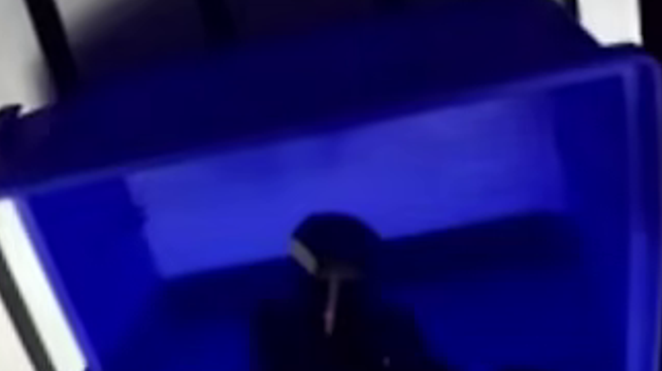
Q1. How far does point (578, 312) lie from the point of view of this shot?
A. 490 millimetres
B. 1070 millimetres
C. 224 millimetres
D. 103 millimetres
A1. C

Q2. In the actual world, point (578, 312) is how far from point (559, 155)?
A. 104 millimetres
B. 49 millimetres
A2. B

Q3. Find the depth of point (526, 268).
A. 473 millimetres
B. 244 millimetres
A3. B

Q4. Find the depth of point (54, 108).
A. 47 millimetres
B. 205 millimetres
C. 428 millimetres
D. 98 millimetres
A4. B

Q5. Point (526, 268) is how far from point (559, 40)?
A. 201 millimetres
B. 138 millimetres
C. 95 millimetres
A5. C

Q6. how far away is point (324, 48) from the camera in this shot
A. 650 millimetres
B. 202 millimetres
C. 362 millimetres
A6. B

